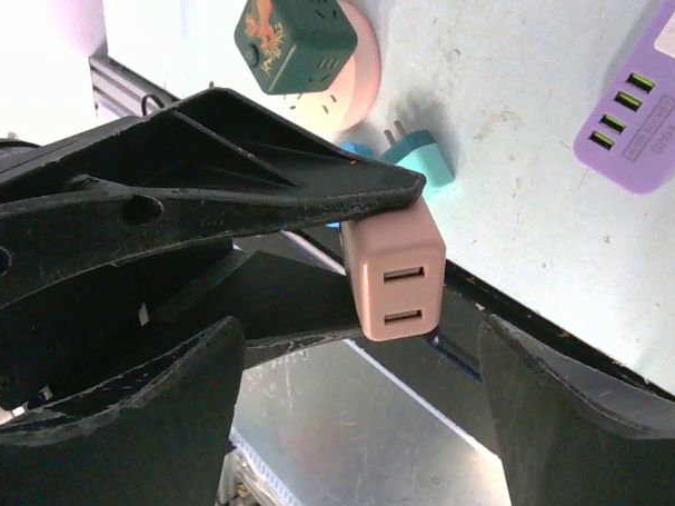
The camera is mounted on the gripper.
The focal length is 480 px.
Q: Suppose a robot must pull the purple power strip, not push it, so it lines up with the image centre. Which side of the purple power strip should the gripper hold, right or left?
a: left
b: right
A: a: left
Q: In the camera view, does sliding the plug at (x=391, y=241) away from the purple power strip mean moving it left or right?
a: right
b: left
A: b: left
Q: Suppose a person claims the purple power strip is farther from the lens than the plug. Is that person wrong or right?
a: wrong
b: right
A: b: right
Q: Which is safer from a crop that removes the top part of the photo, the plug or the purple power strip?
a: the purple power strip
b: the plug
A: b: the plug
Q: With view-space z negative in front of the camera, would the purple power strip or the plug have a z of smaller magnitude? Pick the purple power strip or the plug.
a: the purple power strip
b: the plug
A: b: the plug
